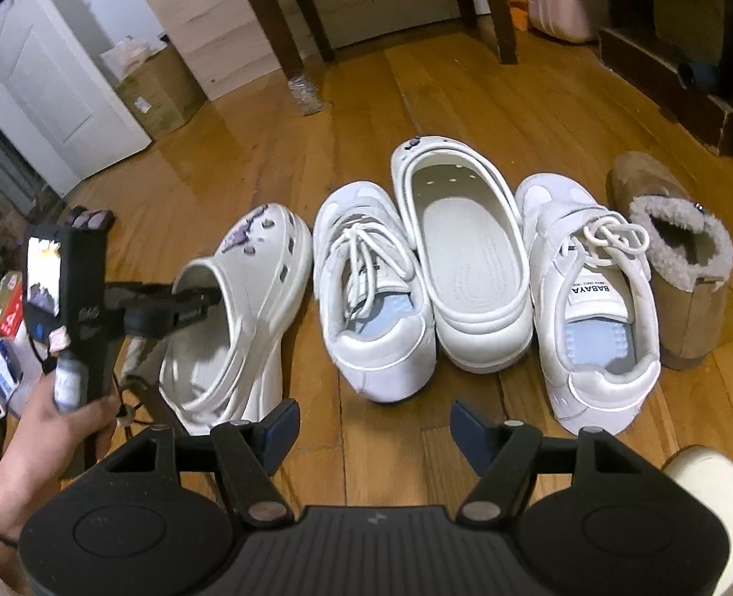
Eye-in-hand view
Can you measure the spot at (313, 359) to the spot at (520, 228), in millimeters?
204 mm

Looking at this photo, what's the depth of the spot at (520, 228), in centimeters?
26 cm

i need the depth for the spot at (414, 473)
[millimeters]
233 mm

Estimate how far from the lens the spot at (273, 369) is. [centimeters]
29 cm

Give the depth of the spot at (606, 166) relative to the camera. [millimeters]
344 mm

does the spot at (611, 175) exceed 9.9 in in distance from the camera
yes

